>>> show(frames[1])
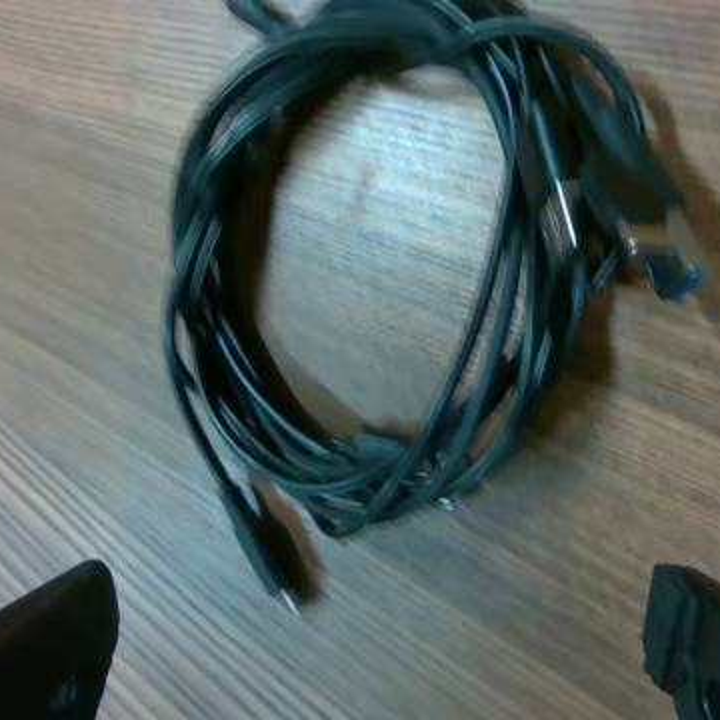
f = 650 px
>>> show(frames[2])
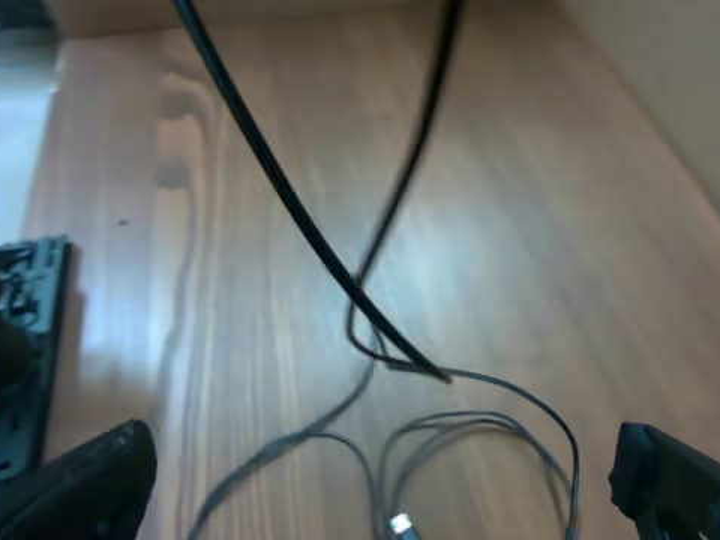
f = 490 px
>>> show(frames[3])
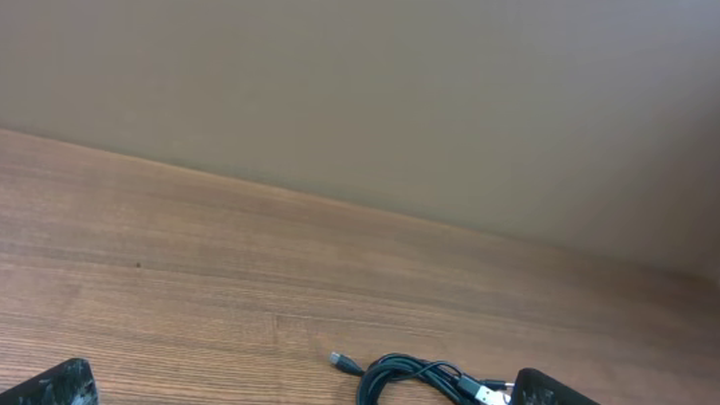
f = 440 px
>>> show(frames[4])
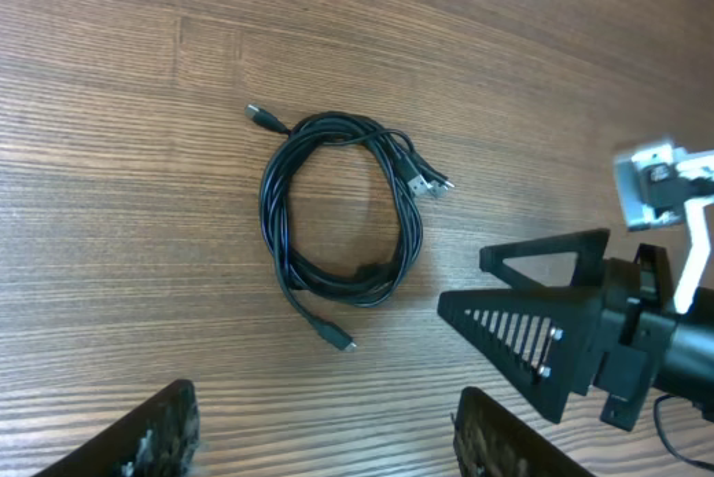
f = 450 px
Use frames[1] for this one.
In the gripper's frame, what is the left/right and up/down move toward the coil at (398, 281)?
Adjust 0 centimetres to the right and 2 centimetres up.
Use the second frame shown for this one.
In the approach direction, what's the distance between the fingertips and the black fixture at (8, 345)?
I'd say 26 centimetres.
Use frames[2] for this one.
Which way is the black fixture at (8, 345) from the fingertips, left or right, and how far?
32 centimetres to the left, roughly.
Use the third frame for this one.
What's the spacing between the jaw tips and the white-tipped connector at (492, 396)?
33 centimetres.
